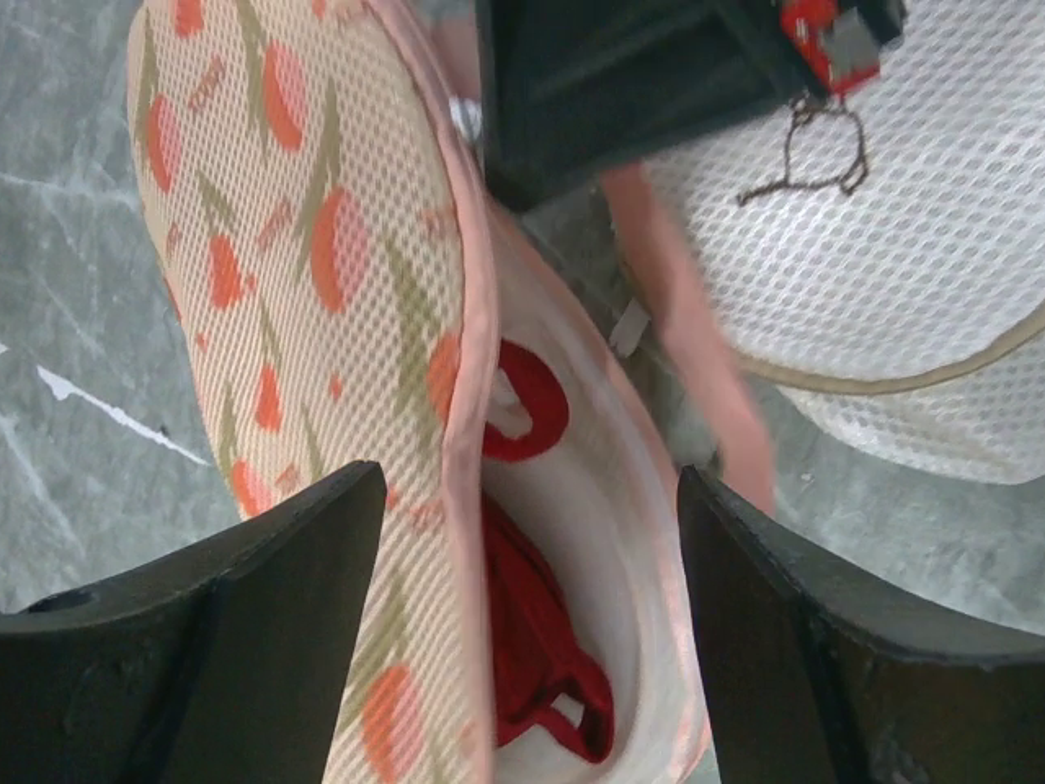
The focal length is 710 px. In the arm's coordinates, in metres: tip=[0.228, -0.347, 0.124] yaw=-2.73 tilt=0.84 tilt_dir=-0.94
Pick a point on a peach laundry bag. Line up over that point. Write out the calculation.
Peach laundry bag: pixel (394, 342)
Spot straight below the gripper: (593, 438)
Offset right in the picture ~ -0.038 m
Offset up in the picture ~ 0.028 m
Picture right, in the arm's axes = (cos(yaw), sin(yaw)) = (cos(-2.73), sin(-2.73)) = (-0.916, -0.400)
Picture up, in the arm's axes = (-sin(yaw), cos(yaw)) = (0.400, -0.916)
Move = offset right * picture right + offset up * picture up = -0.038 * (-0.916, -0.400) + 0.028 * (0.400, -0.916) = (0.046, -0.010) m
Target = tip + move = (0.228, -0.347) + (0.046, -0.010) = (0.274, -0.357) m
Distance to move = sqrt(0.046**2 + (-0.010)**2) = 0.047 m
Lined up before the move (within 0.02 m)? 0.047 >= 0.02, so no
